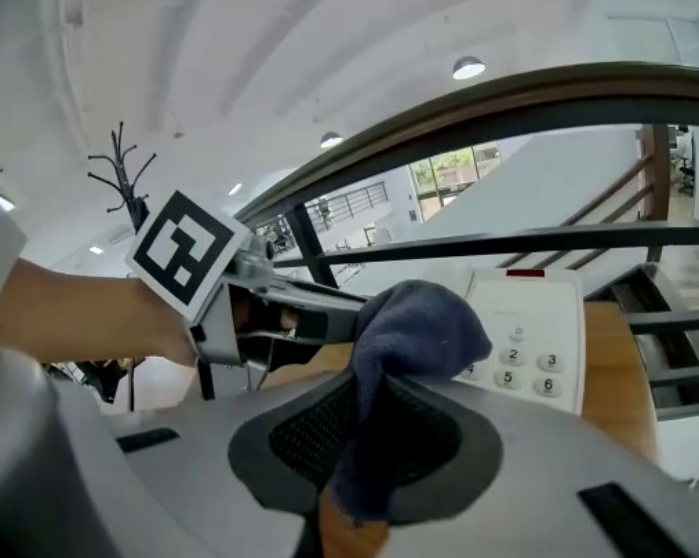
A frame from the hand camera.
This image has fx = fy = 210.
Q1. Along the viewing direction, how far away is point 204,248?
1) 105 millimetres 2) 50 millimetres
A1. 1

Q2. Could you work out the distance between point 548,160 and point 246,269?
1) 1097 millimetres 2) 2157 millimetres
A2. 2

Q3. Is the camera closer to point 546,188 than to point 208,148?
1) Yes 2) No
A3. 1

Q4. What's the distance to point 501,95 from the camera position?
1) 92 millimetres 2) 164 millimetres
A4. 2

